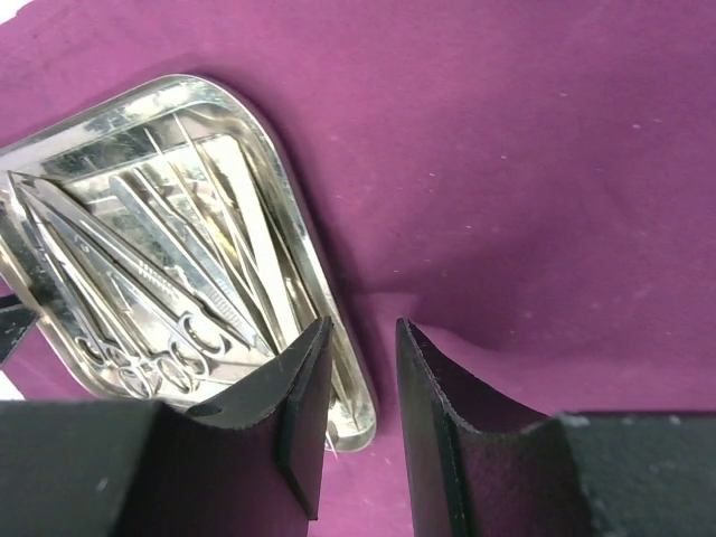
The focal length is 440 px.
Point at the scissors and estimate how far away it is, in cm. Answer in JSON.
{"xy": [180, 324], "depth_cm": 21.2}
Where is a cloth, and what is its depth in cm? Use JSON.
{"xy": [503, 159], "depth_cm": 11.3}
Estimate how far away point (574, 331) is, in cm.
12.8
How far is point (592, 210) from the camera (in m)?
0.109
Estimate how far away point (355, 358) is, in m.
0.166
